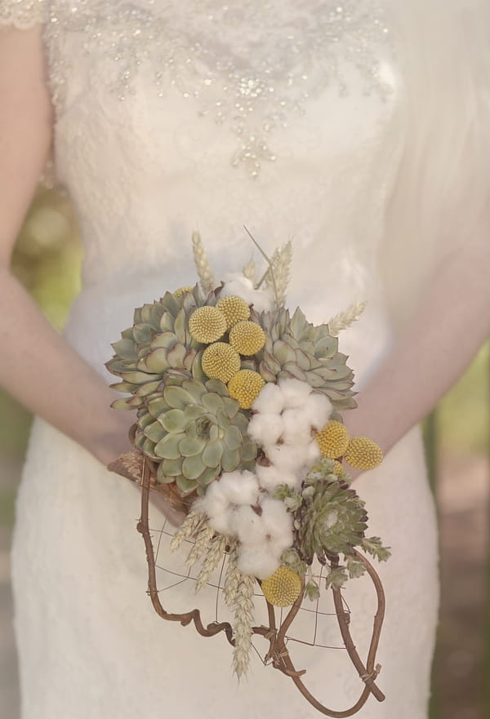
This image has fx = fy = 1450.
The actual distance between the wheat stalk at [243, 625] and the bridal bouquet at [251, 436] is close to 16 centimeters.
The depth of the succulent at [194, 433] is 118 centimeters.
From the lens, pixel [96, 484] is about 157 centimeters away.
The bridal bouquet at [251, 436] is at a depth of 120 centimeters.
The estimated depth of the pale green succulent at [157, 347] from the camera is 120 centimeters.
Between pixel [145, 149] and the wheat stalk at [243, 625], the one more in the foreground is the wheat stalk at [243, 625].
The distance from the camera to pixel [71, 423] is 148 centimeters.
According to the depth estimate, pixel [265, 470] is 119 centimeters from the camera.
